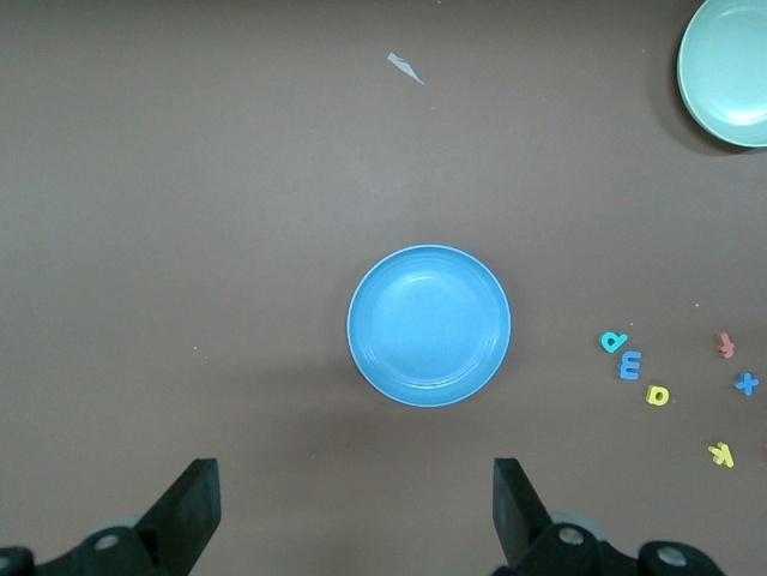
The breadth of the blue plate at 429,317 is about 19.7 cm.
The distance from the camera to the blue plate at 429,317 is 57.9 cm.
